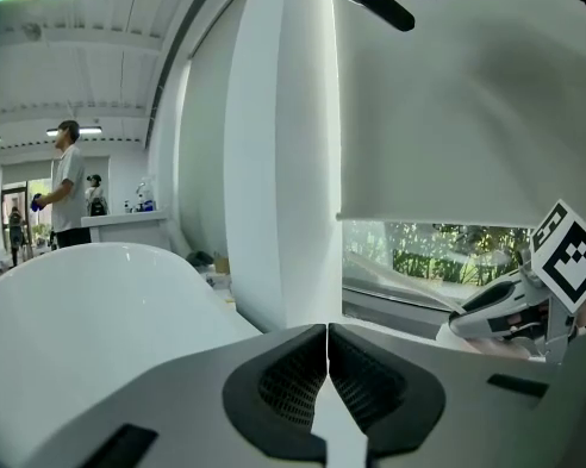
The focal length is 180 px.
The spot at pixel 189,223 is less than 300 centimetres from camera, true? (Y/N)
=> Y
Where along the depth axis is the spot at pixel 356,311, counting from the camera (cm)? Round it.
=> Its depth is about 52 centimetres.
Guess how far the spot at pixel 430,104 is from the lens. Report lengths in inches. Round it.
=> I'd say 9 inches.
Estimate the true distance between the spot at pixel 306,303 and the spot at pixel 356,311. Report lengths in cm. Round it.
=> 26 centimetres or so.
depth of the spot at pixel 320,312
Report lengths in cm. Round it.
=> The spot at pixel 320,312 sits about 40 centimetres away.
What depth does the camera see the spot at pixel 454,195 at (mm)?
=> Roughly 227 millimetres from the viewpoint.
